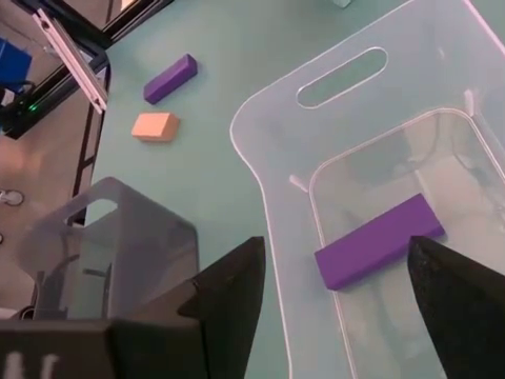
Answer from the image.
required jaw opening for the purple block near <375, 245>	2.6 cm
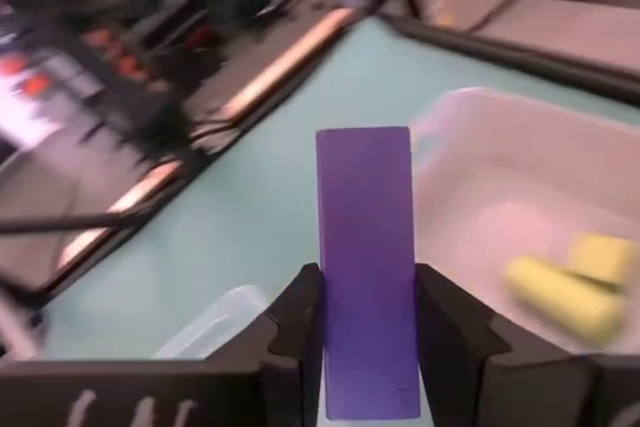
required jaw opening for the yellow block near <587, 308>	2.8 cm
